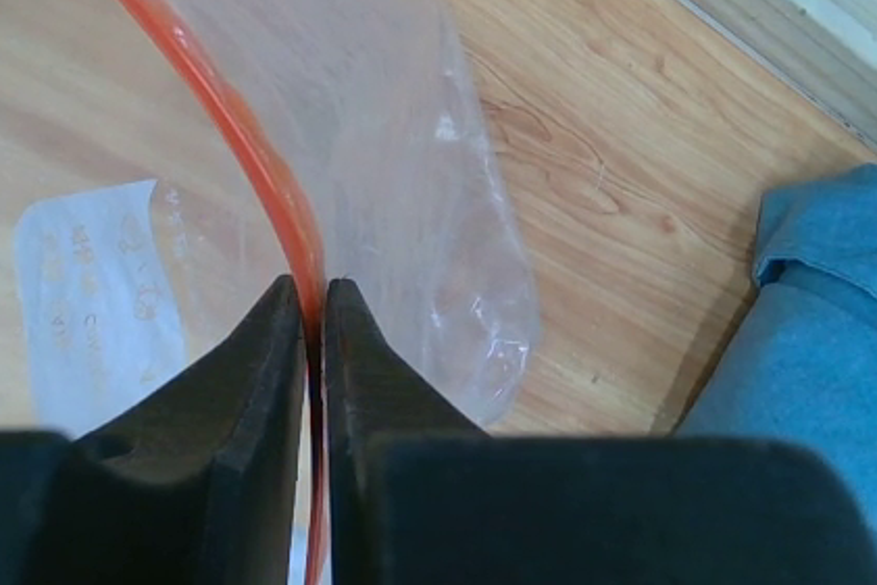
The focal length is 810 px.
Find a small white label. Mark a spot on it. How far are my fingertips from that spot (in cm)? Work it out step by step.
Where the fingertips would meet: pixel (314, 299), depth ≈ 14.9 cm
Small white label: pixel (94, 290), depth ≈ 33.3 cm
Ahead = object depth - fingertip depth = 33.3 - 14.9 = 18.4 cm
Right of the fingertips ≈ -9.8 cm
Down from the fingertips ≈ 2.1 cm
Total distance = √(ahead² + right² + down²) = √(18.4² + (-9.8)² + 2.1²) = 21.0 cm
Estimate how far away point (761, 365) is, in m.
0.381
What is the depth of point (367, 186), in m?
0.364
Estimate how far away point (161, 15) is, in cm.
35.2
